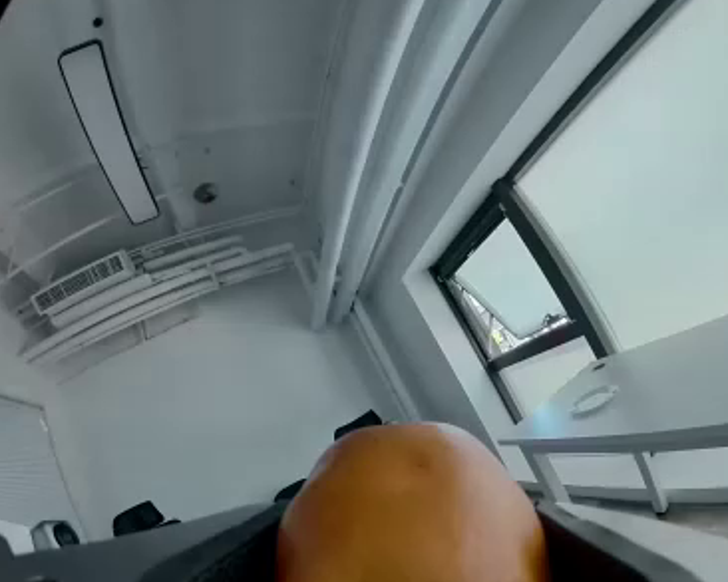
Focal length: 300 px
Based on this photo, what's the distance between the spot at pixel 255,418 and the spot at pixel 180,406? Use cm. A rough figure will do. About 73 centimeters.
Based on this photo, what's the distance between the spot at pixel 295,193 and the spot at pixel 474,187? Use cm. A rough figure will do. About 208 centimeters.
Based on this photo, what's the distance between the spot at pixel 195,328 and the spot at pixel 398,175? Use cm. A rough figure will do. About 242 centimeters.
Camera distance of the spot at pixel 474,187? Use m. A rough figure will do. About 1.49 meters.
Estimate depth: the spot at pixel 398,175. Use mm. About 1480 millimeters.
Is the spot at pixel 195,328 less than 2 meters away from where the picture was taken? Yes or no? No.
